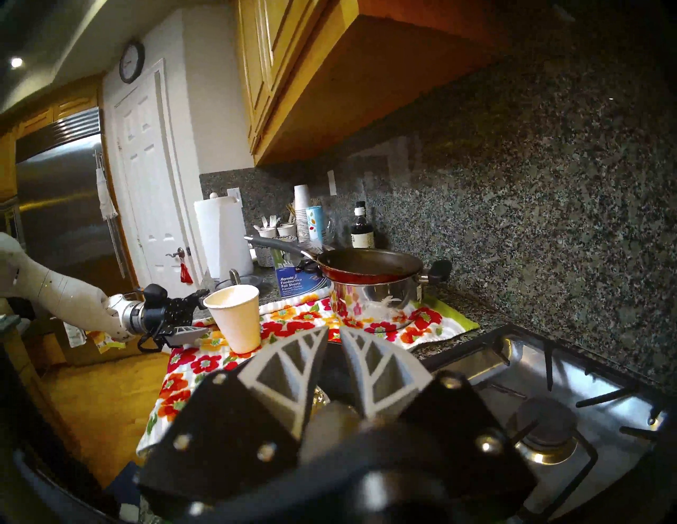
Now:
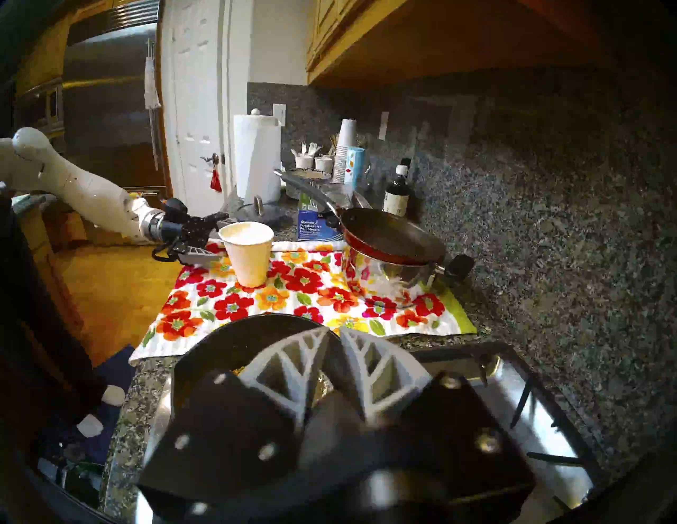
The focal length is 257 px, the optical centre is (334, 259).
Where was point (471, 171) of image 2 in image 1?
[419, 192]
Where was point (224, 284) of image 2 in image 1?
[219, 357]
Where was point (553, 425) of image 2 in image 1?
[589, 373]
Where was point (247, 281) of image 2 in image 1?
[242, 346]
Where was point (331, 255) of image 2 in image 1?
[319, 302]
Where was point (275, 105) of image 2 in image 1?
[229, 190]
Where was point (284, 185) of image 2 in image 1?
[255, 257]
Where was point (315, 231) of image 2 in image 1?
[296, 285]
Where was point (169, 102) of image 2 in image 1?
[125, 208]
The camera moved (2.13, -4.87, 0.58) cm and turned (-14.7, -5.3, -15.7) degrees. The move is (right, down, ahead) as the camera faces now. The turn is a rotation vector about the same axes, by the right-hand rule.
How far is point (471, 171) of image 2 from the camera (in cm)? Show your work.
In image 1: (419, 192)
Lens distortion: too large to triangulate
Depth by eye ≈ 54.6 cm
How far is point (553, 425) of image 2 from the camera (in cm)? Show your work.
In image 1: (589, 373)
Lens distortion: too large to triangulate
Depth by eye ≈ 26.1 cm
